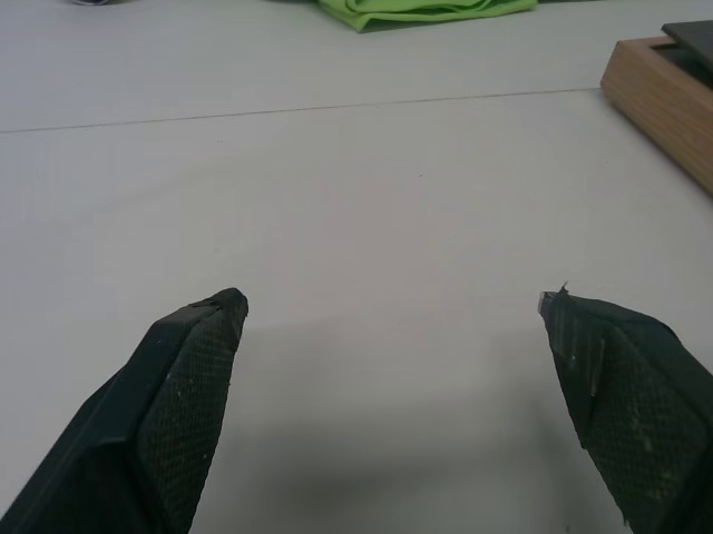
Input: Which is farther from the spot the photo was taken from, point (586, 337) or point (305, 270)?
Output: Point (305, 270).
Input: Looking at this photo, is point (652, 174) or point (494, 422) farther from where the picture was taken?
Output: Point (652, 174).
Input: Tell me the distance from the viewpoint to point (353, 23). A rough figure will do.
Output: 31cm.
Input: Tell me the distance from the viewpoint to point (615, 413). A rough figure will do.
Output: 7cm.
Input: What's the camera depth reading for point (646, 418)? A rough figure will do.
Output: 6cm.
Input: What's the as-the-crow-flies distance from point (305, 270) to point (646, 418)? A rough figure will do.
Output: 11cm.
